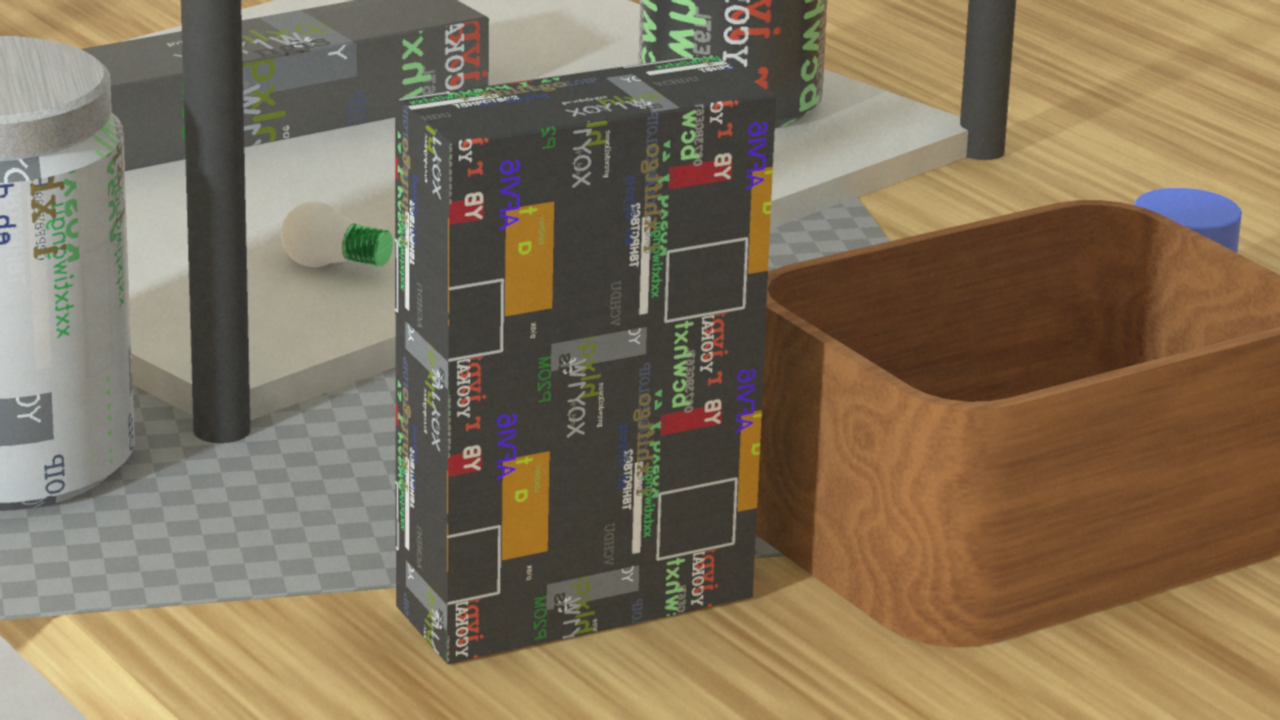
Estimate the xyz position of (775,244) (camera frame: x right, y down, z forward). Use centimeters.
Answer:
(5.2, -4.5, 132.6)

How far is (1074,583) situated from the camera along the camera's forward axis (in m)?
1.054

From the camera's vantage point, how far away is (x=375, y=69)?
139.1 cm

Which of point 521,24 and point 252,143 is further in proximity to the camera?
point 521,24

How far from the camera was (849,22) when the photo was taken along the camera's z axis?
61.78 inches

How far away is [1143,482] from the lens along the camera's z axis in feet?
3.457

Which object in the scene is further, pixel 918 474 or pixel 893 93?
pixel 893 93

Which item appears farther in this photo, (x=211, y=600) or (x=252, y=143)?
(x=252, y=143)

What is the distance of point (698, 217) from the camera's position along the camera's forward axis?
1.000m

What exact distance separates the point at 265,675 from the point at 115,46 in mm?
426

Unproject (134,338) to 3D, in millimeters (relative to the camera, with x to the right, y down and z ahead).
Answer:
(-177, -8, 1201)

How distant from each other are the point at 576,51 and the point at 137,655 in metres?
0.527

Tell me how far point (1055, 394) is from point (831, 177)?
354 millimetres

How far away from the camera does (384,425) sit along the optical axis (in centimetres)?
117.0

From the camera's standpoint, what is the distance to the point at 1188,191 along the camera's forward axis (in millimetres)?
1278

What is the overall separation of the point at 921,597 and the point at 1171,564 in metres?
0.090

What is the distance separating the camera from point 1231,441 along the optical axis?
1.069 metres
